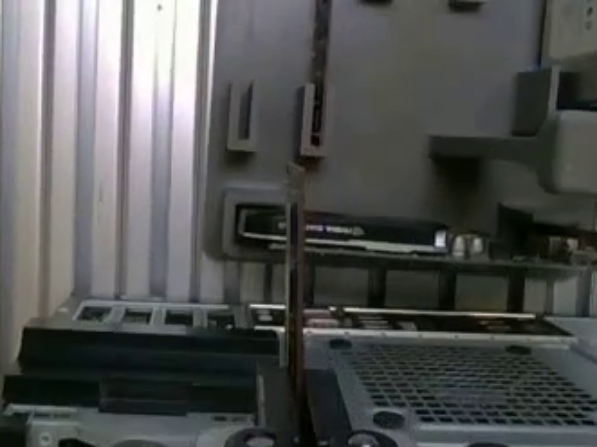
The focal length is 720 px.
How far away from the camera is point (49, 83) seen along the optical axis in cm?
35.6

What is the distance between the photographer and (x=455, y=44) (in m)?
0.375

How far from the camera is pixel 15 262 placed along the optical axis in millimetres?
364

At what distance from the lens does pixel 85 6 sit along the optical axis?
354 mm

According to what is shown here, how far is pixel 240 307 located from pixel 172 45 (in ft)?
0.459

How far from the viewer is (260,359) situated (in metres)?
0.244

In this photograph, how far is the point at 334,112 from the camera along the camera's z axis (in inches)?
14.56

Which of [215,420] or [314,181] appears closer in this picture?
[215,420]

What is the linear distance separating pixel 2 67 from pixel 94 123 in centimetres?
5.5

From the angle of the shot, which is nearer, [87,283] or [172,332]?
[172,332]

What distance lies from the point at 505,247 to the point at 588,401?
3.10 inches

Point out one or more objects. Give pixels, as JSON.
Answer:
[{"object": "ram", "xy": [293, 278]}]

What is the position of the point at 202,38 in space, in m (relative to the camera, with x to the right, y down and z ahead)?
(-0.050, -0.096, 0.364)

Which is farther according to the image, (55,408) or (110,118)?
(110,118)

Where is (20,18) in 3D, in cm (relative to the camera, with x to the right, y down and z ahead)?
(-14.2, -10.4, 35.0)

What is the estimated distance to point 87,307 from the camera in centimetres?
35.1

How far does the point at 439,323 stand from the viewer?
36.5 cm

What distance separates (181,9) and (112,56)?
43 millimetres
